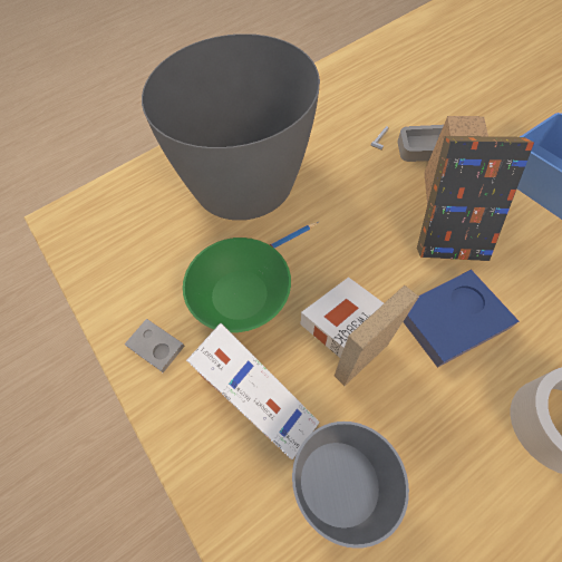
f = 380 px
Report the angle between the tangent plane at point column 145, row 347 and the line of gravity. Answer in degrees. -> 90 deg
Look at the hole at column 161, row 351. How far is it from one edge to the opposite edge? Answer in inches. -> 0.8 in
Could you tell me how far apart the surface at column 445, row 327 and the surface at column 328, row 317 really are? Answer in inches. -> 5.2 in
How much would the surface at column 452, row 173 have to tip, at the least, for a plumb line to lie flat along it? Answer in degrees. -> 28 deg
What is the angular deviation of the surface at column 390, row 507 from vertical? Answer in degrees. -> 5 deg
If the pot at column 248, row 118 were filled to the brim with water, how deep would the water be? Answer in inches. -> 5.9 in
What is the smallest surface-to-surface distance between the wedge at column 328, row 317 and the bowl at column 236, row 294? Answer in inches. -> 0.8 in
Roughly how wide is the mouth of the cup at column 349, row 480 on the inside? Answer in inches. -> 3.6 in
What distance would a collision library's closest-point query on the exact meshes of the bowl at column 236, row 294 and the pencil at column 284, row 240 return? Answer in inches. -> 0.9 in
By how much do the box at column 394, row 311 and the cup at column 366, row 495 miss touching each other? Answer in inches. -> 2.0 in
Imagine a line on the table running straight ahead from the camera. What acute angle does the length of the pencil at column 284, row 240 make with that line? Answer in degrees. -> 60 deg
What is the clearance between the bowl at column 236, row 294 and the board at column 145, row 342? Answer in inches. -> 1.5 in
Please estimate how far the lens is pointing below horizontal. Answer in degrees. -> 60 deg
